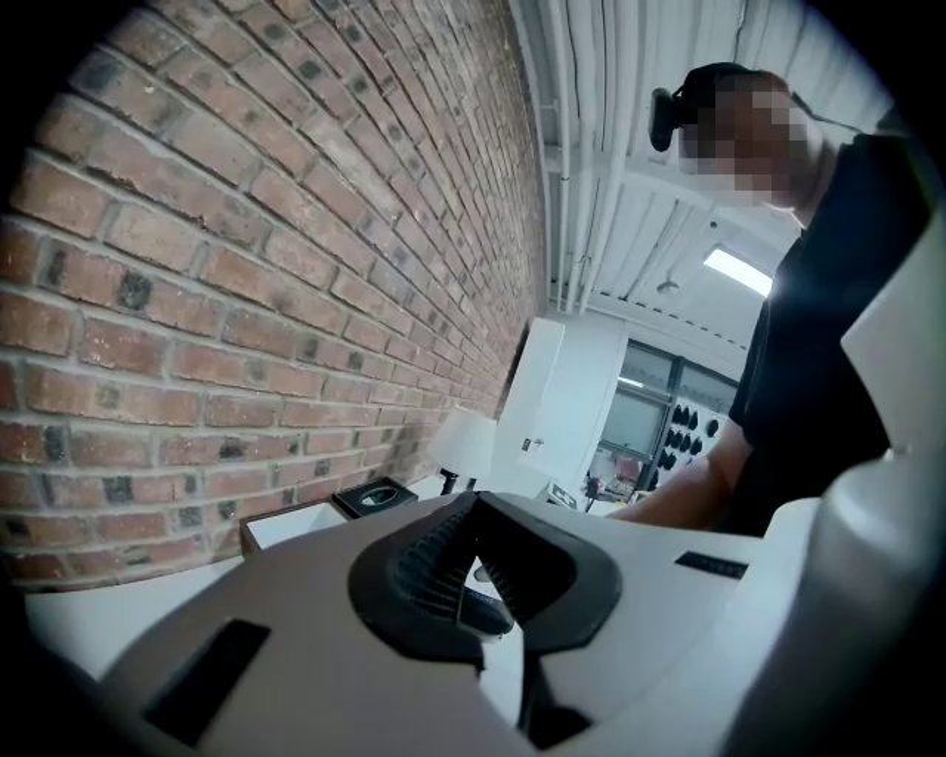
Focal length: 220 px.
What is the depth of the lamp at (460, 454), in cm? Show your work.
True size ~ 18.8 cm
Endpoints: (432, 442), (489, 466)
Size in pixels = sqrt((489 - 432)**2 + (466 - 442)**2) = 62 px
Distance = focal length * true size / size in pixels = 220 * 18.8 / 62 = 66.7 cm
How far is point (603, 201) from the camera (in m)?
1.066
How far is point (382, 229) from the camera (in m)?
0.362
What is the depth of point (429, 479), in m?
0.933
